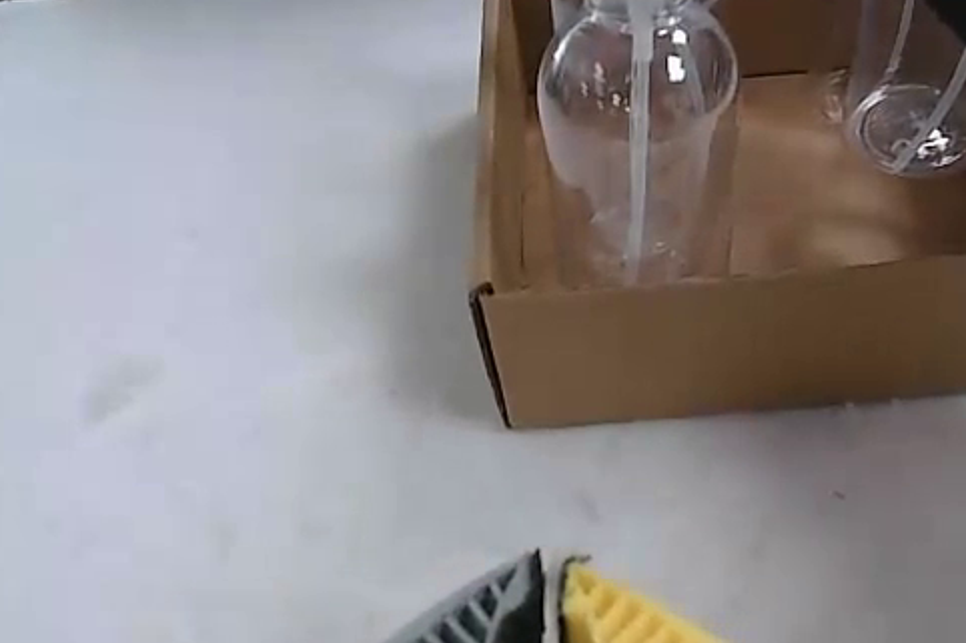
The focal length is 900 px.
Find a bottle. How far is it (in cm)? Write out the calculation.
Location: (638, 85)
Opposite edges: (538, 96), (734, 96)
Span in the image = 734 - 538 = 196 px
True span: about 4.4 cm
Depth = focal length * true span / span in the image = 900 * 4.4 / 196 = 20.2 cm
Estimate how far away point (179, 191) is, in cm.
33.7
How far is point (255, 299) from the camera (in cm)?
30.2
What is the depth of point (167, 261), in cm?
31.5
